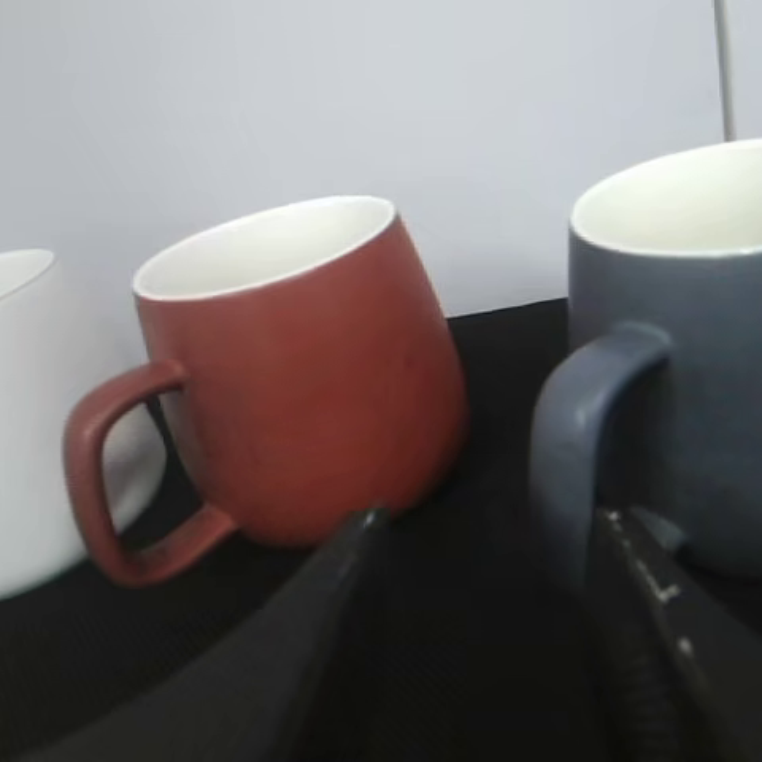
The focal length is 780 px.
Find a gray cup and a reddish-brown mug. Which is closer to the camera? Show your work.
Gray cup: at (758, 388), depth: about 15.0 cm
Reddish-brown mug: at (292, 318), depth: about 20.1 cm
Comparison: 15.0 < 20.1
Answer: gray cup
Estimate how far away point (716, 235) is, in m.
0.209
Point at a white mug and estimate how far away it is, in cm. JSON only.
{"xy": [34, 350], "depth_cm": 24.4}
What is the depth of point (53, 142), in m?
0.355
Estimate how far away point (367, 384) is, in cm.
21.4
